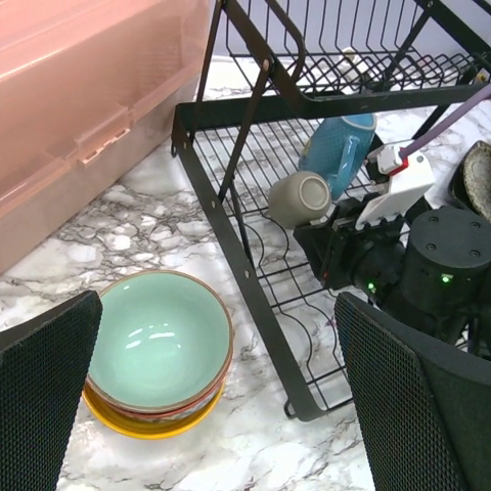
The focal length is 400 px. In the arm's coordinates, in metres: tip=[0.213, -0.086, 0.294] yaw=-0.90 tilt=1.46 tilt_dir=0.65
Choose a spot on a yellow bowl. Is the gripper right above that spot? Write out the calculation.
Yellow bowl: pixel (142, 430)
Where the gripper would land: (178, 400)
Error right in the picture ~ -0.023 m
Error up in the picture ~ -0.014 m
Picture right, in the arm's axes = (cos(yaw), sin(yaw)) = (cos(-0.90), sin(-0.90)) = (0.622, -0.783)
Picture up, in the arm's axes = (-sin(yaw), cos(yaw)) = (0.783, 0.622)
Move = error right * picture right + error up * picture up = -0.023 * (0.622, -0.783) + (-0.014) * (0.783, 0.622) = (-0.025, 0.009) m
Target = tip + move = (0.213, -0.086) + (-0.025, 0.009) = (0.188, -0.077) m
Distance to move = sqrt((-0.025)**2 + 0.009**2) = 0.027 m
Lined up (within 0.02 m)? 0.027 >= 0.02, so no
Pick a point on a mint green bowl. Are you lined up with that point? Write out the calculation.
Mint green bowl: pixel (163, 350)
Where the gripper would land: (178, 400)
Error right in the picture ~ -0.014 m
Error up in the picture ~ 0.048 m
Picture right, in the arm's axes = (cos(yaw), sin(yaw)) = (cos(-0.90), sin(-0.90)) = (0.622, -0.783)
Picture up, in the arm's axes = (-sin(yaw), cos(yaw)) = (0.783, 0.622)
Move = error right * picture right + error up * picture up = -0.014 * (0.622, -0.783) + 0.048 * (0.783, 0.622) = (0.029, 0.041) m
Target = tip + move = (0.213, -0.086) + (0.029, 0.041) = (0.242, -0.045) m
Distance to move = sqrt(0.029**2 + 0.041**2) = 0.050 m
Lined up (within 0.02 m)? 0.050 >= 0.02, so no
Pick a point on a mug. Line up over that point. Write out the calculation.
Mug: pixel (299, 198)
Where the gripper would land: (178, 400)
Error right in the picture ~ 0.119 m
Error up in the picture ~ 0.229 m
Picture right, in the arm's axes = (cos(yaw), sin(yaw)) = (cos(-0.90), sin(-0.90)) = (0.622, -0.783)
Picture up, in the arm's axes = (-sin(yaw), cos(yaw)) = (0.783, 0.622)
Move = error right * picture right + error up * picture up = 0.119 * (0.622, -0.783) + 0.229 * (0.783, 0.622) = (0.253, 0.049) m
Target = tip + move = (0.213, -0.086) + (0.253, 0.049) = (0.466, -0.037) m
Distance to move = sqrt(0.253**2 + 0.049**2) = 0.258 m
Already lined up (within 0.02 m)? 0.258 >= 0.02, so no
